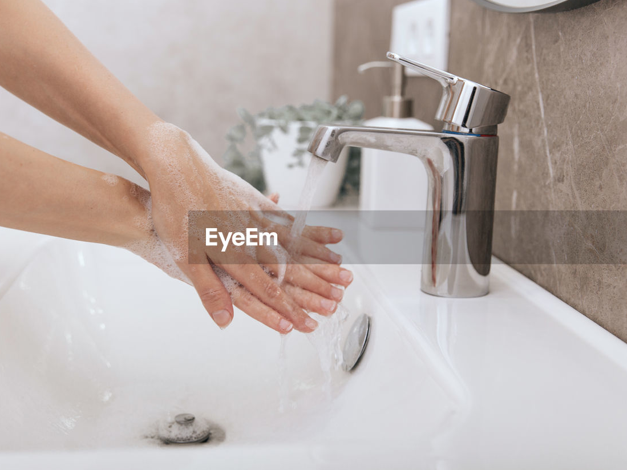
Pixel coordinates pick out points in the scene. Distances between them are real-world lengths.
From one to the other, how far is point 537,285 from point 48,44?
20.4 inches

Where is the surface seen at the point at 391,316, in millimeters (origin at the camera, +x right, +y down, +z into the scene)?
(67, 70, 523)

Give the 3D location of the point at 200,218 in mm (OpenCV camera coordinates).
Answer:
(-103, -15, 543)

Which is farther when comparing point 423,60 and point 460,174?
point 423,60

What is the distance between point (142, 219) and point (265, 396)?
0.66ft

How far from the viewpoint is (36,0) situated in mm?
589

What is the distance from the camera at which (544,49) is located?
1.80 ft

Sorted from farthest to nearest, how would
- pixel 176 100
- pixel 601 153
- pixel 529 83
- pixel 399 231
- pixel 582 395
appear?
pixel 176 100 → pixel 399 231 → pixel 529 83 → pixel 601 153 → pixel 582 395

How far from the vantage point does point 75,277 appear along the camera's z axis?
2.27 ft

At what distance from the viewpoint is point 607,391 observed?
0.39 metres

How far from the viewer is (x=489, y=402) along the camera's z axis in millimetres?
376

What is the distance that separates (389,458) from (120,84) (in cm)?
44

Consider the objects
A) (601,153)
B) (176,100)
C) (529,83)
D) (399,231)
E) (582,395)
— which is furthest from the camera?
(176,100)

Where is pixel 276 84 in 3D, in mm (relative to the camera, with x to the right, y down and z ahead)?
(-102, -412, 1647)

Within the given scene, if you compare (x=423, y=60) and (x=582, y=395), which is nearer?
(x=582, y=395)

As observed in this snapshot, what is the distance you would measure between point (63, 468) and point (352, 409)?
22cm

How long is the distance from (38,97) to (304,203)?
31 centimetres

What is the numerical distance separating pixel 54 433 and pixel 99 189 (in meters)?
0.19

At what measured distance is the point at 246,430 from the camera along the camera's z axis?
512 mm

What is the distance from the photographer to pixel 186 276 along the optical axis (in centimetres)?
55

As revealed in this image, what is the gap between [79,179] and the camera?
47 cm

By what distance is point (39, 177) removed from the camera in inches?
17.0

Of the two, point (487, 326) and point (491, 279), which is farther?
point (491, 279)
